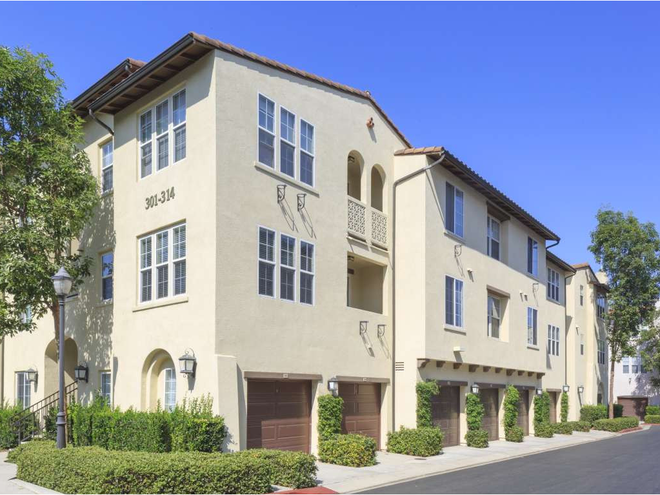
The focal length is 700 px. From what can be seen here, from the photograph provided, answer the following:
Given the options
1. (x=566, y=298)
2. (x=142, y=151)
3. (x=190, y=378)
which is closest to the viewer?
(x=190, y=378)

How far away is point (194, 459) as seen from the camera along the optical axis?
1314 centimetres

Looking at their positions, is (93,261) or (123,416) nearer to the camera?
(123,416)

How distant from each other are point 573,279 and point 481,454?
23.2 m

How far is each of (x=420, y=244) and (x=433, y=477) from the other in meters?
8.00

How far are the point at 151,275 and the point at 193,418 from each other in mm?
4459

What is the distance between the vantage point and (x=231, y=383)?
15.6 meters

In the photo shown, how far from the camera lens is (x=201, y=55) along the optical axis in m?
16.9

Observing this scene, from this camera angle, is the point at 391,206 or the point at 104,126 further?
the point at 391,206

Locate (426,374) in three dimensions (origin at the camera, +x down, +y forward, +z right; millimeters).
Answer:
(4107, 22416, 3107)

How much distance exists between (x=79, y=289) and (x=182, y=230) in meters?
5.49

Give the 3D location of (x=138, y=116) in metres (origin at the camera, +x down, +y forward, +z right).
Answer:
(-3.56, 19.02, -5.21)

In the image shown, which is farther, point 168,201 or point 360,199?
point 360,199

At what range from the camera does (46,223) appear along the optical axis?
17.7m

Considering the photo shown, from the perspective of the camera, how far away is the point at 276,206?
1778cm

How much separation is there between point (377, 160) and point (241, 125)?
6.79 meters

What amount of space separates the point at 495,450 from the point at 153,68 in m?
16.7

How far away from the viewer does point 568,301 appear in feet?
137

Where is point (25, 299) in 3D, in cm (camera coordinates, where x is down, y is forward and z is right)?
(134, 1793, -779)

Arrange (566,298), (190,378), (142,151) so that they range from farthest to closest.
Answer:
(566,298)
(142,151)
(190,378)

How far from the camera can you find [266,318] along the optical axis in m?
17.0

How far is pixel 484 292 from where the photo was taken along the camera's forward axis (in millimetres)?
26631

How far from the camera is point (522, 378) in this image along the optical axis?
30616mm
